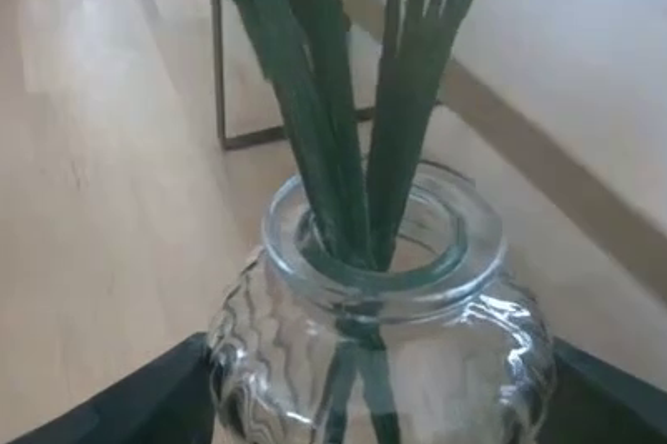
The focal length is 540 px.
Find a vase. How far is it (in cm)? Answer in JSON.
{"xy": [385, 378], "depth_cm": 8.4}
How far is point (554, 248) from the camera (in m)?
0.304
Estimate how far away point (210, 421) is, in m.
0.098
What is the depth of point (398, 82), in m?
0.078
